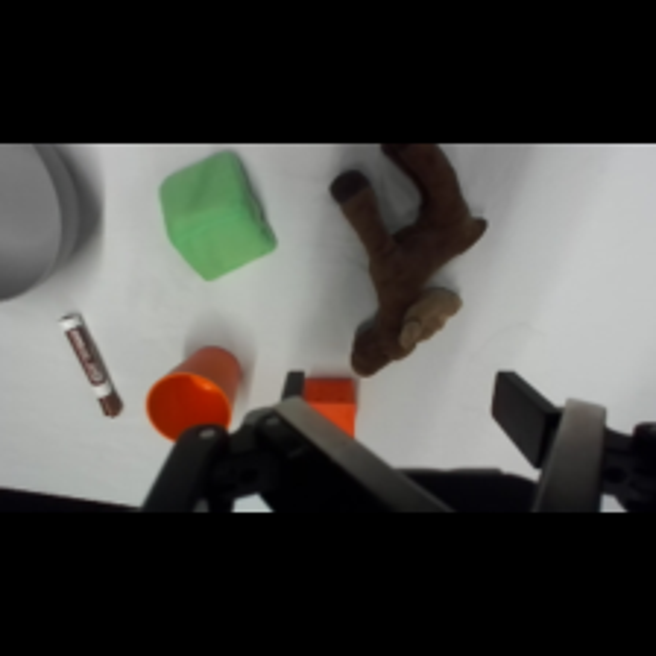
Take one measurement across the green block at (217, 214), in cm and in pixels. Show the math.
Actual size: about 8.1 cm
Edge pixels: (171, 236), (257, 197)
Size in pixels = sqrt((257 - 171)^2 + (236 - 197)^2) = 94 px
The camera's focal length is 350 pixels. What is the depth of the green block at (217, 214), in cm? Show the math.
Distance from the camera = focal length * actual size / size in pixels = 350 * 8.1 / 94 = 30.2 cm
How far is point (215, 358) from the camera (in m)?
0.360
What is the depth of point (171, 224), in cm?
30.4
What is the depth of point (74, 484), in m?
0.458
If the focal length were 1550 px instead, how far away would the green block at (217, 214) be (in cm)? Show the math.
Distance from the camera = focal length * actual size / size in pixels = 1550 * 8.1 / 94 = 133.6 cm
